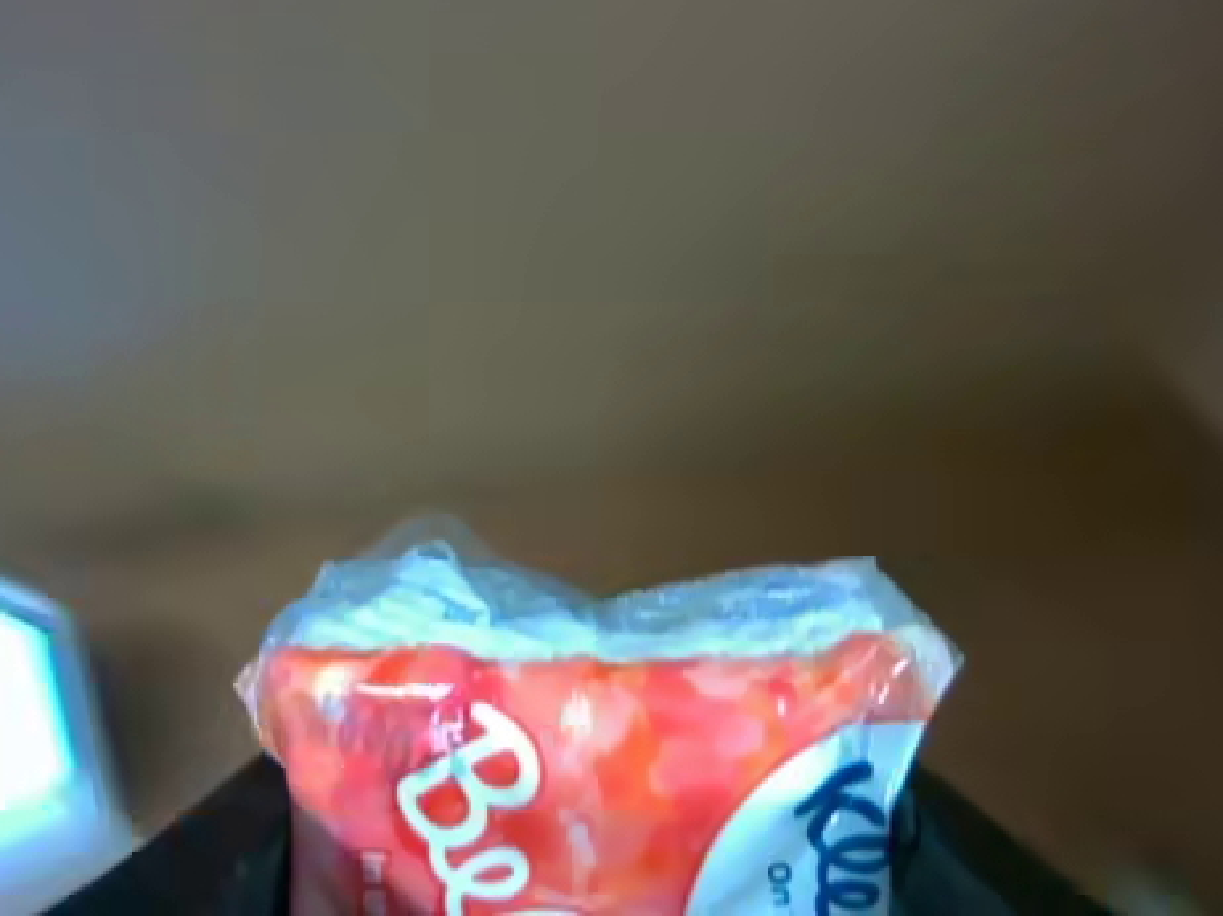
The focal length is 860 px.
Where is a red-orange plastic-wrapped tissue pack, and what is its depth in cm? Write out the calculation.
Pixel: (559, 753)
Endpoints: (258, 725), (922, 725)
Size in the image = 922 - 258 = 664 px
Physical size ≈ 5.7 cm
Depth = focal length · physical size / size in the image = 860 · 5.7 / 664 = 7.4 cm
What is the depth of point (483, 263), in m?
0.409
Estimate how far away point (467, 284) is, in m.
0.416
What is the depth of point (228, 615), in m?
0.470
